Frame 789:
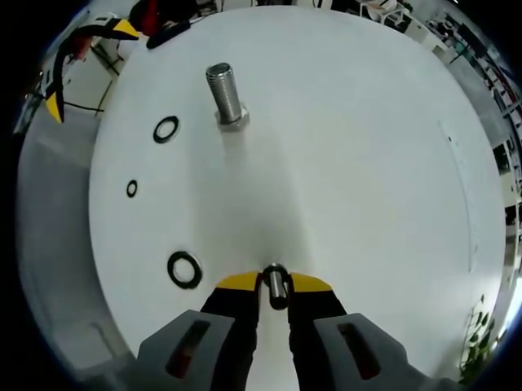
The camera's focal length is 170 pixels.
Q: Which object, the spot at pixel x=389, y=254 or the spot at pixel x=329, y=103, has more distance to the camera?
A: the spot at pixel x=329, y=103
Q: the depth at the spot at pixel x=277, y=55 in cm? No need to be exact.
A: 18 centimetres
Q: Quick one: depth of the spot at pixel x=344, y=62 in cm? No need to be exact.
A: 18 centimetres
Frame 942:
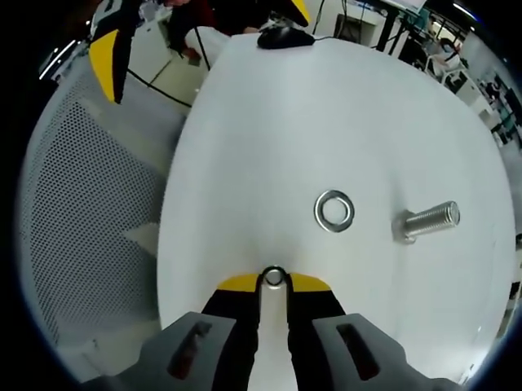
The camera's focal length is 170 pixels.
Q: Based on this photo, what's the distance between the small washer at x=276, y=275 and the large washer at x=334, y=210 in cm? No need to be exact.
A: 7 centimetres
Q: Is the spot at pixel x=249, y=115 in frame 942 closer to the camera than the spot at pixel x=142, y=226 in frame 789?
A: no
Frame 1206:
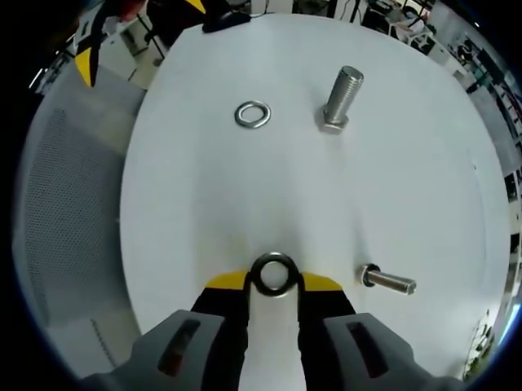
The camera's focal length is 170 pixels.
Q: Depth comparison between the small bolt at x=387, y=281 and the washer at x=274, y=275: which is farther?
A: the washer
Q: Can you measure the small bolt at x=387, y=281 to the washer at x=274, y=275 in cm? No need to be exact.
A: 8 centimetres
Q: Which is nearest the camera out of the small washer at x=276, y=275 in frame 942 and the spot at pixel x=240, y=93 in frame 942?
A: the small washer at x=276, y=275 in frame 942
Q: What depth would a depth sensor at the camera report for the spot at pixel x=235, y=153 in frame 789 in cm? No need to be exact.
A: 15 centimetres
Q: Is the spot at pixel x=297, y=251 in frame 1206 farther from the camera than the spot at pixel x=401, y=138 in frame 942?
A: no
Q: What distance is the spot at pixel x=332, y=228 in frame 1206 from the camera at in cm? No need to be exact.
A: 13 centimetres
